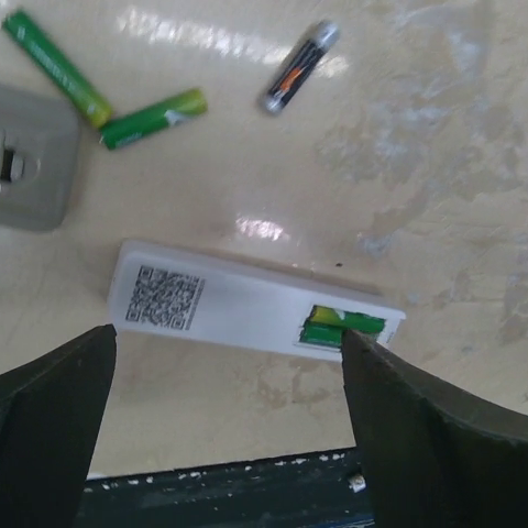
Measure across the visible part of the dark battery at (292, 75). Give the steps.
Actual size: about 4.3 cm
Edge pixels: (266, 109), (334, 23)
Apparent size = sqrt((334 - 266)^2 + (109 - 23)^2) = 110 px
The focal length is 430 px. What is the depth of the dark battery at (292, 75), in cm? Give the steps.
Depth = focal length * actual size / apparent size = 430 * 4.3 / 110 = 16.8 cm
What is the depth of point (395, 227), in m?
0.229
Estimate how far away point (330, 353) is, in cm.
22.1
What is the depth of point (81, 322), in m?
0.195
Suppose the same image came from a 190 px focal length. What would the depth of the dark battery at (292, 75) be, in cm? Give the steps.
Depth = focal length * actual size / apparent size = 190 * 4.3 / 110 = 7.4 cm
